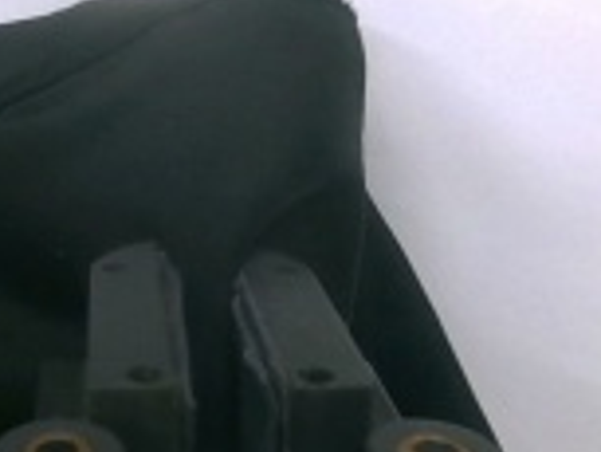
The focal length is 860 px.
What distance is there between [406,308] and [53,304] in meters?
0.071

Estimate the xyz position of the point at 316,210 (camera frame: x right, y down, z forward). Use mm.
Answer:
(2, -3, 152)

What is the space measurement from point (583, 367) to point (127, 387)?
124mm

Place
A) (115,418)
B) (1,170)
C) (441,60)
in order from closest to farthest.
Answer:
(115,418), (1,170), (441,60)

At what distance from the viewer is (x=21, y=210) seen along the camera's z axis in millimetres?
154

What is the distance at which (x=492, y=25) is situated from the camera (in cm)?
23.8

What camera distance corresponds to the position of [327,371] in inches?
3.20

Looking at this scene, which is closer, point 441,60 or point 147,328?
point 147,328

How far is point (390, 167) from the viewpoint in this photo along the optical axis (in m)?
0.208

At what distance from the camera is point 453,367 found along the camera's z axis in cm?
17.3

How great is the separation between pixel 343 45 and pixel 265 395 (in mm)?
110

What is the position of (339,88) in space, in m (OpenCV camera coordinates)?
(0.007, -0.026, 0.171)

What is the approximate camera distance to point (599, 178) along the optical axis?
207 millimetres

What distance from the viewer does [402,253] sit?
188 mm

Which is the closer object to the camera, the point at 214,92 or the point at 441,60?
the point at 214,92

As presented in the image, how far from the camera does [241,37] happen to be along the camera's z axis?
175mm

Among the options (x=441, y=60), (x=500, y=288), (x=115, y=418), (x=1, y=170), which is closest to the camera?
(x=115, y=418)

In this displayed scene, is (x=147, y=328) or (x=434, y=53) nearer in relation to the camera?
(x=147, y=328)

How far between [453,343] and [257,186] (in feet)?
0.188

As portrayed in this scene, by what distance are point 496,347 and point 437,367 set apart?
15mm

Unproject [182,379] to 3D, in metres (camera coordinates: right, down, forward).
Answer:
(-0.011, 0.014, 0.080)

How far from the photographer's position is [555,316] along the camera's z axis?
185 mm

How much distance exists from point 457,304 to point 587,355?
0.083 feet
